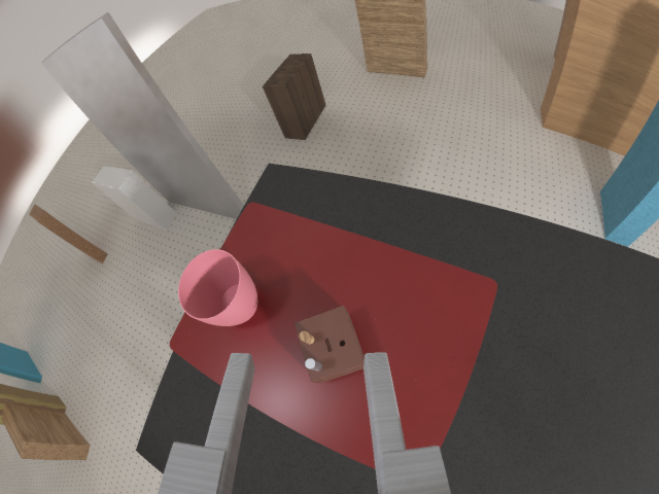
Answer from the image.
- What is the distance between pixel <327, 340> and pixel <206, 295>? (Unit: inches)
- Roughly 7.0 inches
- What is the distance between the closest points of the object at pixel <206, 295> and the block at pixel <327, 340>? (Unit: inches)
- Roughly 2.4 inches
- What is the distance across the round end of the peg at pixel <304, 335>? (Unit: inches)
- Roughly 0.4 inches
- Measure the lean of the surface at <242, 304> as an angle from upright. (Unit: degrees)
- Roughly 4°
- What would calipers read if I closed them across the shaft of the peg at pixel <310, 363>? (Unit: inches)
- Roughly 0.4 inches
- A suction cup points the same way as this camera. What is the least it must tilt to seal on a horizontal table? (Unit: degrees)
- Roughly 29°
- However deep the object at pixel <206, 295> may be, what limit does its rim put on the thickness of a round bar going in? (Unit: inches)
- Roughly 3.3 inches
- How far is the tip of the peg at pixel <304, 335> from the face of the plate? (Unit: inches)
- Roughly 0.9 inches
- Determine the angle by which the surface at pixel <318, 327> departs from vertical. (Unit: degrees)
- Roughly 90°
